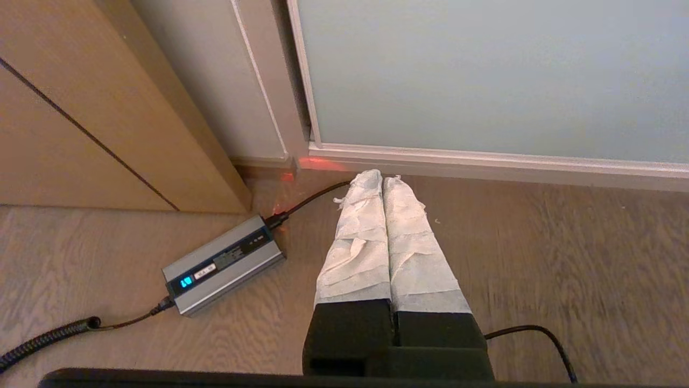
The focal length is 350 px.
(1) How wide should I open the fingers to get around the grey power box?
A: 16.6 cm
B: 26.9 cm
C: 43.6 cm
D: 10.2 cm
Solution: D: 10.2 cm
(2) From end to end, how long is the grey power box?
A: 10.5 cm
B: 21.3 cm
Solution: B: 21.3 cm
